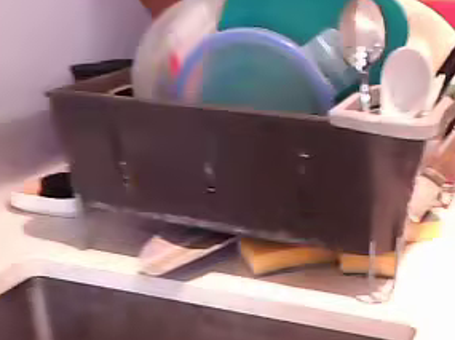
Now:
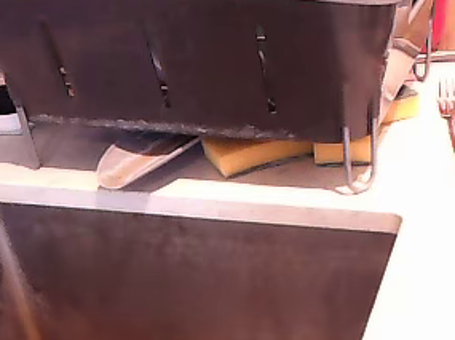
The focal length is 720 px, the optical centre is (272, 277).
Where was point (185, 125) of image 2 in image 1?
[227, 225]
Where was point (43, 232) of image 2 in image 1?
[81, 308]
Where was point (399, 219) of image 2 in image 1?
[413, 331]
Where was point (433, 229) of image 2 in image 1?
out of view
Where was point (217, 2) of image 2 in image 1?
[268, 122]
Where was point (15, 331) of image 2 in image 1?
out of view
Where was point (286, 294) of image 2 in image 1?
out of view
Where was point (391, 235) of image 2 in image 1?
out of view
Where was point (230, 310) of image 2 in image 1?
out of view
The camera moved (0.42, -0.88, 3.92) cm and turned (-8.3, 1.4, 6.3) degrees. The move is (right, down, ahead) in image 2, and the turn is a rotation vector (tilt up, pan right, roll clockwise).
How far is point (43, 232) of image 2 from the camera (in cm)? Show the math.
Same point in image 1: (81, 308)
Lens distortion: small
With the camera's turn undone = (81, 308) rotated by (8.3, -1.4, -6.3) degrees = (60, 226)
Shift in x = 60 - 43 = 17 px
Pixels from centre = 60 - 272 = -212 px
Depth = (focal length × move right - pixels from centre × move ahead) / shift = (720 × 0.42 - (-212) × 3.92) / 17 = (302.4 - (-831.04)) / 17 = 1133.44 / 17 = 66.7 cm
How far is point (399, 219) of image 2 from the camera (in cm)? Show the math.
Same point in image 1: (413, 331)
Lens distortion: small
With the camera's turn undone = (413, 331) rotated by (8.3, -1.4, -6.3) degrees = (394, 212)
Shift in y = 212 - 219 = -7 px, too small to triangulate
Estimated depth ≈ 55.1 cm
